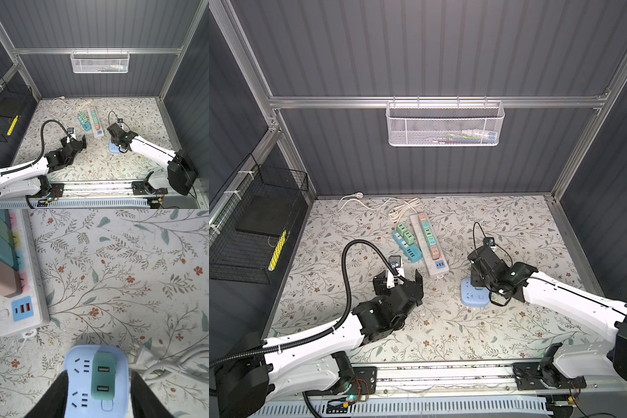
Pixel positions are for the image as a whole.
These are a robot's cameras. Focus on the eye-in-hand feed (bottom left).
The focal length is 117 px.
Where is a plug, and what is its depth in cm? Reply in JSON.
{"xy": [102, 375], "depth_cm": 13.0}
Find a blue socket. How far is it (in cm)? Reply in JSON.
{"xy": [79, 382], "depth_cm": 16.9}
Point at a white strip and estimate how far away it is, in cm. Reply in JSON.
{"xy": [20, 324], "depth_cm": 18.8}
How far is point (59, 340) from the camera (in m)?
0.210
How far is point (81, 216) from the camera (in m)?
0.256
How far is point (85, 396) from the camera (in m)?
0.165
